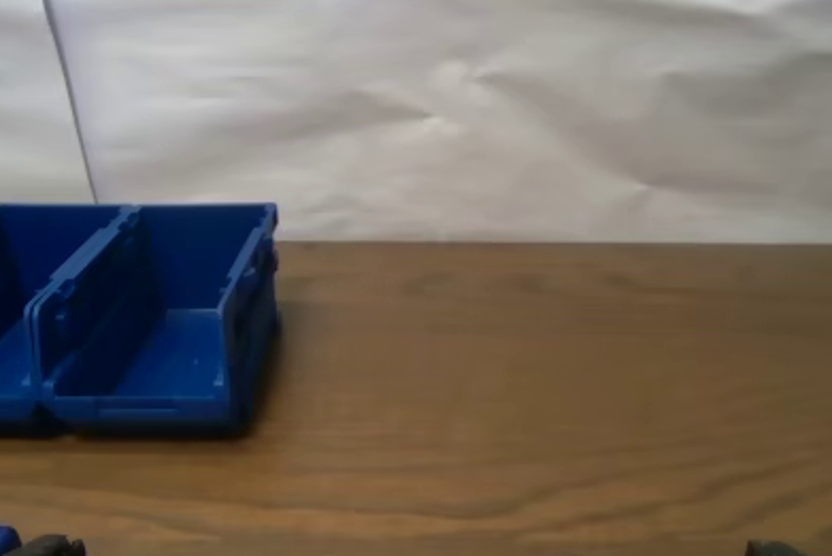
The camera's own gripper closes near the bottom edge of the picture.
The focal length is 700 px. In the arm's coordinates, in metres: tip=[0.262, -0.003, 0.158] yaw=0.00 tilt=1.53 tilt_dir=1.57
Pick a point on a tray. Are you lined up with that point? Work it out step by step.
Tray: pixel (158, 324)
Going straight down, the gripper lands: below the picture
Error right in the picture ≈ -0.187 m
Error up in the picture ≈ 0.345 m
Picture right, in the arm's axes = (cos(yaw), sin(yaw)) = (cos(0.00), sin(0.00)) = (1.000, 0.000)
Picture up, in the arm's axes = (-sin(yaw), cos(yaw)) = (0.000, 1.000)
Move = error right · picture right + error up · picture up = -0.187 · (1.000, 0.000) + 0.345 · (0.000, 1.000) = (-0.187, 0.345) m
Goal = tip + move = (0.262, -0.003) + (-0.187, 0.345) = (0.075, 0.342) m
Length of the move = √((-0.187)² + 0.345²) = 0.392 m
Lined up (within 0.02 m)? 0.392 ≥ 0.02, so no
